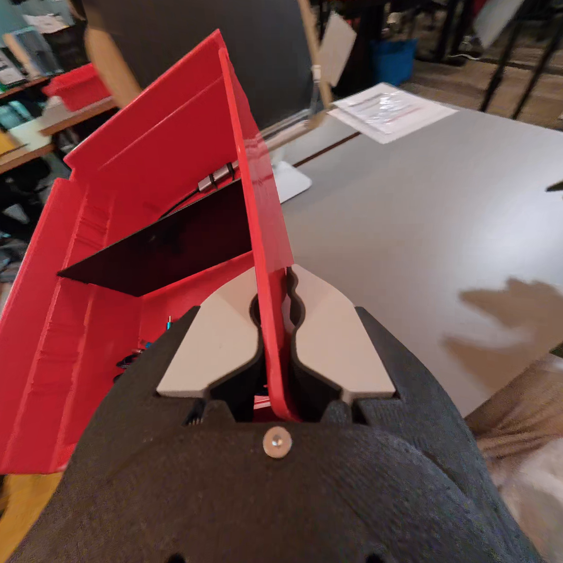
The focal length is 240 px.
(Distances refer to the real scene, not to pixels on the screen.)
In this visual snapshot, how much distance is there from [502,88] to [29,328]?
316.2 centimetres

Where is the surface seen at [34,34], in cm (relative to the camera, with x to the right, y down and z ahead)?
(-211.6, -211.6, 202.1)

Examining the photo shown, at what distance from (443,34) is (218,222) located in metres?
3.540

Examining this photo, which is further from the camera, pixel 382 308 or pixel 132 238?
pixel 382 308

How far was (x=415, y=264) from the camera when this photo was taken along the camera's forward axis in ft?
1.262

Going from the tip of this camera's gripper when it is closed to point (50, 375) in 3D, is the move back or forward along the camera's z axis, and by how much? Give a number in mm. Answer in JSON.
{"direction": "forward", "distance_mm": 39}

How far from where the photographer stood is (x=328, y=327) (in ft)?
0.274

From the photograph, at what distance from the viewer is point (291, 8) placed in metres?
0.376

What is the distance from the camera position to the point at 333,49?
2.166 meters

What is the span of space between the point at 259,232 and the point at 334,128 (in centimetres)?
73.9

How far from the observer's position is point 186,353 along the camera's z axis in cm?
7.4

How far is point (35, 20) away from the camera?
8.664ft

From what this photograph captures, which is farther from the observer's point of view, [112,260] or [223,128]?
[223,128]

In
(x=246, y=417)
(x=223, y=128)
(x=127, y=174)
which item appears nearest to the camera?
(x=246, y=417)

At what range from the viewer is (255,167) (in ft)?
0.442

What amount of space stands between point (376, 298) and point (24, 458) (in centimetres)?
39.2

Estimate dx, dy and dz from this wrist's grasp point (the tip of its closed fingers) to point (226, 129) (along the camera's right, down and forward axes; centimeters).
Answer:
(-5.8, -15.4, 11.0)

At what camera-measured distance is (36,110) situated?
8.678 feet

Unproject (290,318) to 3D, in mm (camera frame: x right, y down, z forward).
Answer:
(4, 17, 107)

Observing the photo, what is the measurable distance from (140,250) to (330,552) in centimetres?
22.2

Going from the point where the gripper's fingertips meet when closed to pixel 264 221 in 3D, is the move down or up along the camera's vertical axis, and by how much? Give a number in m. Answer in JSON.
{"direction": "up", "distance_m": 0.021}

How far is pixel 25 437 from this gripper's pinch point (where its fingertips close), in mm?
209

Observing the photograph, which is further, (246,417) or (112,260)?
(112,260)

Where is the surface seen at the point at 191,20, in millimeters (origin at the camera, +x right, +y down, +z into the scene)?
(-131, -378, 342)

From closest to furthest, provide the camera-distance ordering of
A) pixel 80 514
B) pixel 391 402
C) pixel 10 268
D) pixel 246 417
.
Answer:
1. pixel 80 514
2. pixel 391 402
3. pixel 246 417
4. pixel 10 268

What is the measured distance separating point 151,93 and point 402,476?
311mm

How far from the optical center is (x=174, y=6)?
33.3cm
